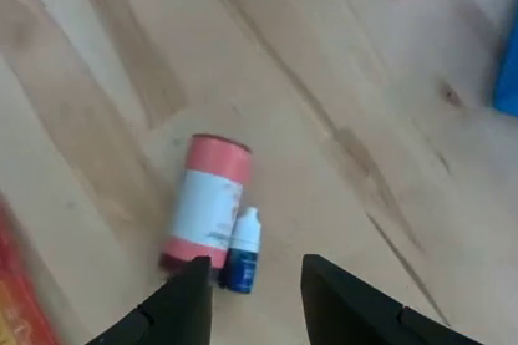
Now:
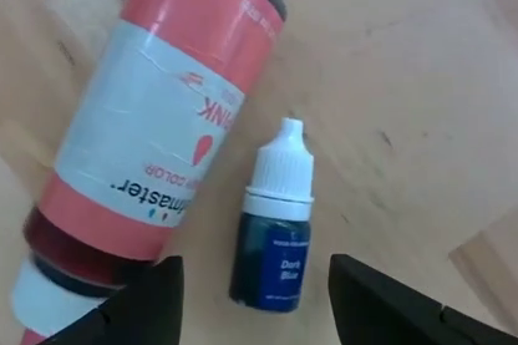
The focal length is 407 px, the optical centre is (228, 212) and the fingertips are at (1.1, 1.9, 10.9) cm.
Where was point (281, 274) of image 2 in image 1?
[244, 275]
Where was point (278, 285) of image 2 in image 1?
[243, 280]
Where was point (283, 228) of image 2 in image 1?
[246, 254]
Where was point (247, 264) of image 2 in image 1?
[229, 270]
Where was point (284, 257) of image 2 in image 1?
[246, 267]
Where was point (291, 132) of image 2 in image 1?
[251, 213]
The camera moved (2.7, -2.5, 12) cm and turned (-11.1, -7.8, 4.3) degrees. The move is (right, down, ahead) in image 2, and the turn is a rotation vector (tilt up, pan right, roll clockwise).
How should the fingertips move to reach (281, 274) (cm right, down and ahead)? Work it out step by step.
In image 1: (244, 275)
Lens distortion: small
With the camera's turn undone = (244, 275) rotated by (11.1, 7.8, -4.3) degrees = (302, 192)
Shift in y = 192 - 274 = -82 px
Pixels from centre = 192 - 212 = -20 px
Depth = (focal length × move down - pixels from centre × move ahead) / shift = (407 × (-2.5) - (-20) × 12) / (-82) = (-1017.5 - (-240)) / (-82) = -777.5 / (-82) = 9.5 cm
Right of the camera = (x - centre x) × depth / focal length = (281 - 228) × 9.5 / 407 = 1.2 cm
Down from the camera = (y - centre y) × depth / focal length = (274 - 212) × 9.5 / 407 = 1.4 cm
Offset = (right, down, depth) - fingertips = (1.2, 1.4, 9.5) - (1.1, 1.9, 10.9) = (0.1, -0.5, -1.4) cm
Between the fingers? yes
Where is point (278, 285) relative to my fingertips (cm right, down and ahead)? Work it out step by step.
In image 1: (243, 280)
Lens distortion: small
With the camera's turn undone = (243, 280) rotated by (11.1, 7.8, -4.3) degrees = (301, 197)
Shift in y = 197 - 285 = -88 px
Pixels from centre = 197 - 212 = -15 px
Depth = (focal length × move down - pixels from centre × move ahead) / shift = (407 × (-2.5) - (-15) × 12) / (-88) = (-1017.5 - (-180)) / (-88) = -837.5 / (-88) = 9.5 cm
Right of the camera = (x - centre x) × depth / focal length = (278 - 228) × 9.5 / 407 = 1.2 cm
Down from the camera = (y - centre y) × depth / focal length = (285 - 212) × 9.5 / 407 = 1.7 cm
Offset = (right, down, depth) - fingertips = (1.2, 1.7, 9.5) - (1.1, 1.9, 10.9) = (0.1, -0.2, -1.4) cm
Between the fingers? yes
